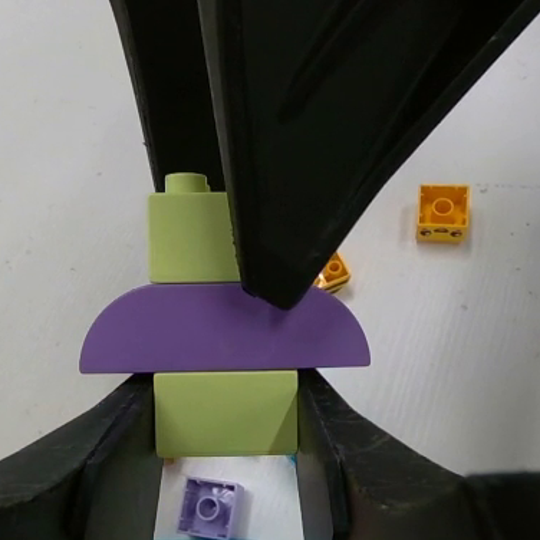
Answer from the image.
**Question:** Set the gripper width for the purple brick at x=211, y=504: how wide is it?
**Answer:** 34 mm

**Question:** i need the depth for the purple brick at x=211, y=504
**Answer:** 320 mm

